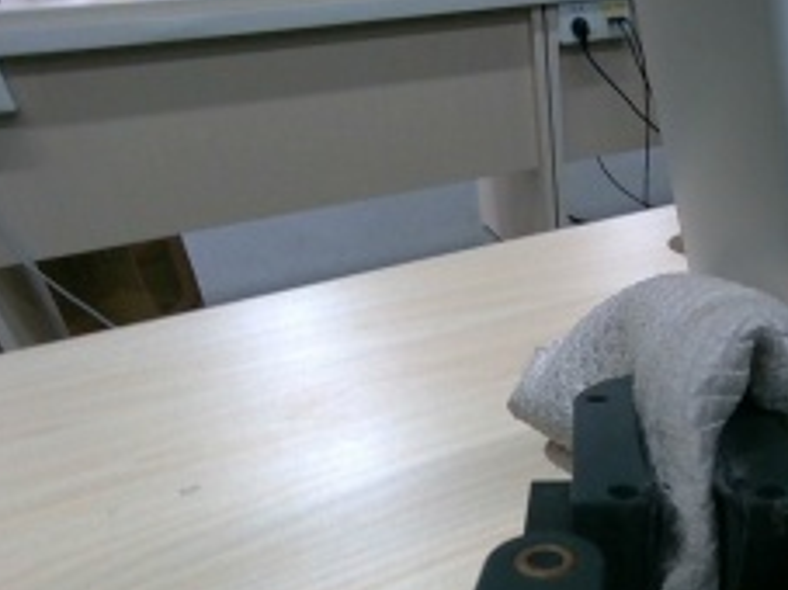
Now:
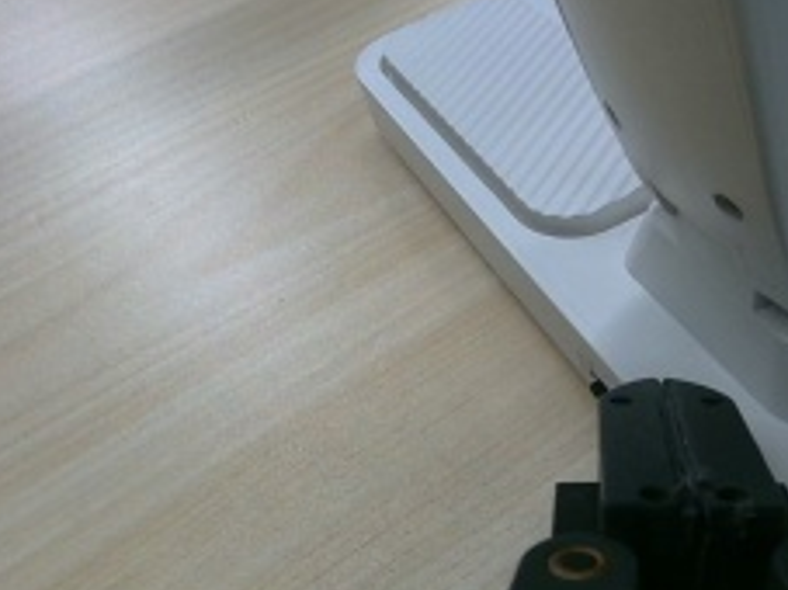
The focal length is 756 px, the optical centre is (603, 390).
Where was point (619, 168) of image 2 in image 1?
out of view
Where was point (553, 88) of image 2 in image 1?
out of view
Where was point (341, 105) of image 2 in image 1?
hidden
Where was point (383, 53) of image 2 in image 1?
hidden
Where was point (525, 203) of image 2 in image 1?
out of view
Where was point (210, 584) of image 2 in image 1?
out of view
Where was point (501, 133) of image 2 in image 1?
out of view
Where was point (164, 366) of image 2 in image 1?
out of view
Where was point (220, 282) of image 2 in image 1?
out of view
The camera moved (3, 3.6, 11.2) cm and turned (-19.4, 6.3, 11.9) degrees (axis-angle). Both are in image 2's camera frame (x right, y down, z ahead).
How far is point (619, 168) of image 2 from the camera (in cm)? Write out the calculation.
Same point in image 1: out of view, so can't triangulate
Depth by eye ≈ 14.2 cm
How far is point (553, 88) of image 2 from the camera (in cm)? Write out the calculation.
Same point in image 1: out of view, so can't triangulate
Depth by eye ≈ 16.0 cm
